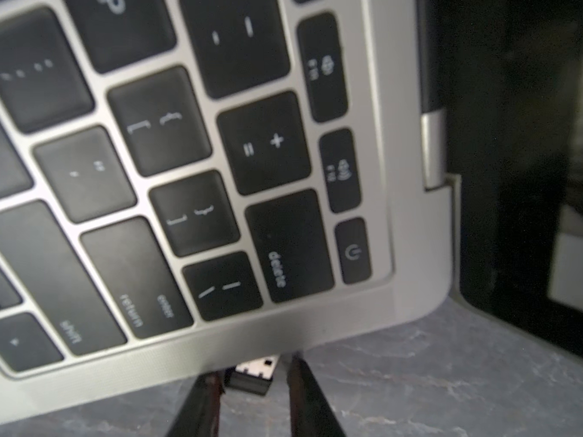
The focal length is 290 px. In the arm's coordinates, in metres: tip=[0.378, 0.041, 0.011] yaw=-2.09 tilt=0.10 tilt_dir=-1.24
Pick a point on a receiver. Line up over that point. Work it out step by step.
Receiver: pixel (251, 377)
Where the gripper would land: (254, 380)
Error right in the picture ≈ -0.001 m
Error up in the picture ≈ 0.004 m
Picture right, in the arm's axes = (cos(yaw), sin(yaw)) = (cos(-2.09), sin(-2.09)) = (-0.496, -0.868)
Picture up, in the arm's axes = (-sin(yaw), cos(yaw)) = (0.868, -0.496)
Move = error right · picture right + error up · picture up = -0.001 · (-0.496, -0.868) + 0.004 · (0.868, -0.496) = (0.004, -0.001) m
New position = tip + move = (0.378, 0.041) + (0.004, -0.001) = (0.382, 0.040) m
Distance to move = √(0.004² + (-0.001)²) = 0.004 m
Lined up to begin with (within 0.02 m)? 0.004 < 0.02, so yes
